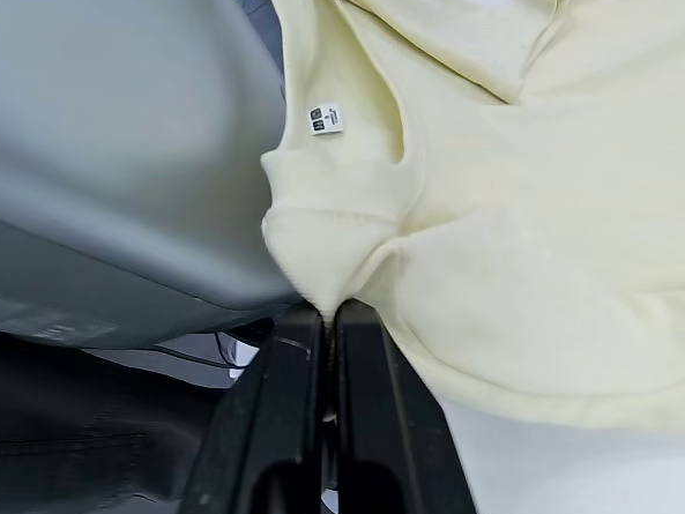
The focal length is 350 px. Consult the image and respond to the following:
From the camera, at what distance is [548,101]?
20.8 cm

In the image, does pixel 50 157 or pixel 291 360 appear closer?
pixel 291 360

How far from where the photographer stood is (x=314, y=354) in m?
0.067

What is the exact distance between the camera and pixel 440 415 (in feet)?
0.195

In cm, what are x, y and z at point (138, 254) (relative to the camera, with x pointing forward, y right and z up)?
(11.0, -6.5, 0.1)

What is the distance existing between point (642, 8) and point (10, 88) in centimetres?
31.9

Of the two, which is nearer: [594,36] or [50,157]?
[50,157]

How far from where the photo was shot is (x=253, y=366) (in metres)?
0.063

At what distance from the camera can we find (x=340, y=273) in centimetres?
8.5

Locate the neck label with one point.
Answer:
(325, 118)

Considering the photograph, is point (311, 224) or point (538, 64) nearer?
point (311, 224)

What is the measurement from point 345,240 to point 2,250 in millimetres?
96

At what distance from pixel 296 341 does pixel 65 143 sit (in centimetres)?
9.6

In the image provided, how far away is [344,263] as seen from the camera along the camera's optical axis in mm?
87

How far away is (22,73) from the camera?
102mm

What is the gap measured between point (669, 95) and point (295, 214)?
0.241 m

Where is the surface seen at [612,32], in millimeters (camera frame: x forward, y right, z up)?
(221, 162, 134)

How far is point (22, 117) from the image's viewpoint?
9.9 cm
